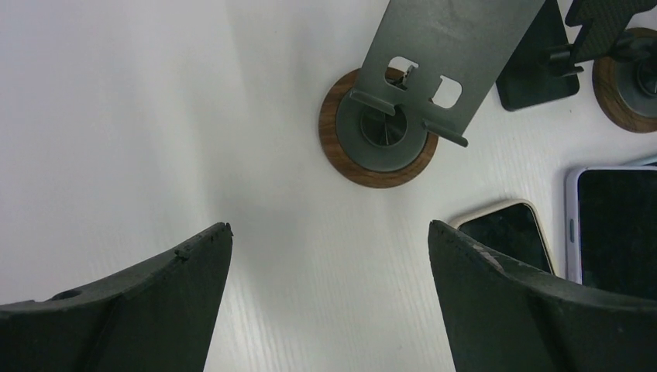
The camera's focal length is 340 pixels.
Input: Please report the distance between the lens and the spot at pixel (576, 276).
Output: Approximately 265 millimeters.
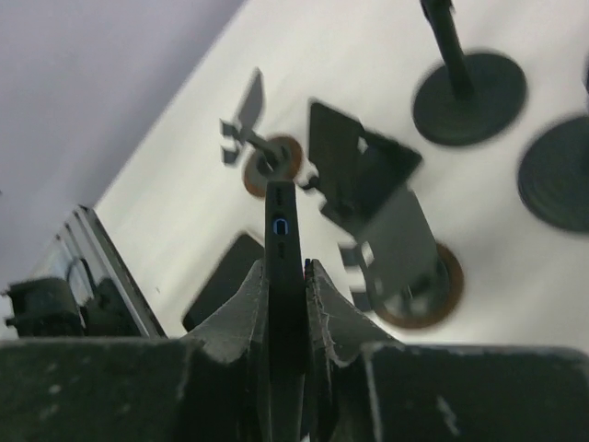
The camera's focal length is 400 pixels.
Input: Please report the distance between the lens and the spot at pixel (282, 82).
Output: Approximately 585 millimeters.
